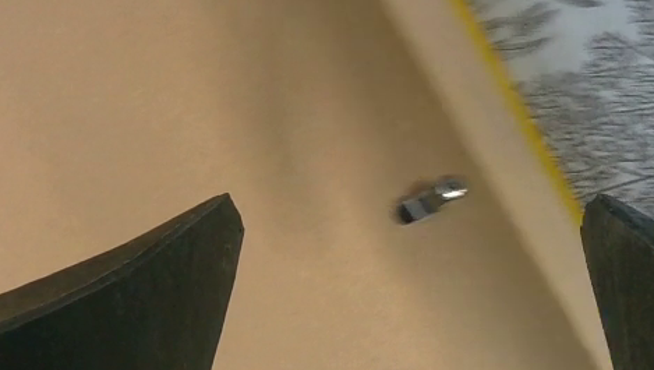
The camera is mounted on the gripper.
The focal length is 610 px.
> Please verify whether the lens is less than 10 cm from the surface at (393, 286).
No
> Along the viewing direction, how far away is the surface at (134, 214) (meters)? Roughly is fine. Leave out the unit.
0.24
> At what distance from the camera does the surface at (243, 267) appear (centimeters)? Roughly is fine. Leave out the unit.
23
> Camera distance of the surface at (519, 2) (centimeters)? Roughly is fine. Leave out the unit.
16
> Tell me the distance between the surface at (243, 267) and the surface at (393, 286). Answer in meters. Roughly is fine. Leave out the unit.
0.06
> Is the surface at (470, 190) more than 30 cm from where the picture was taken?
No
